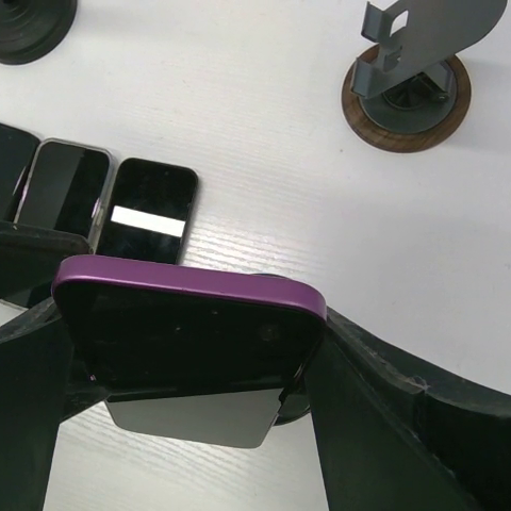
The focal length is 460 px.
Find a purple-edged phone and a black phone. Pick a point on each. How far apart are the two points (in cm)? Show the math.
Purple-edged phone: pixel (197, 340), depth ≈ 12.4 cm
Black phone: pixel (153, 192), depth ≈ 38.0 cm
Gap across the image ≈ 8.2 cm
Depth gap = 38.0 - 12.4 = 25.6 cm
Distance = √(gap across the image² + depth gap²) = √(8.2² + 25.6²) = 26.9 cm
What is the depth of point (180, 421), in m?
0.181
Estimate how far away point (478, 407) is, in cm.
6.3
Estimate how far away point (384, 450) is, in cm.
8.4
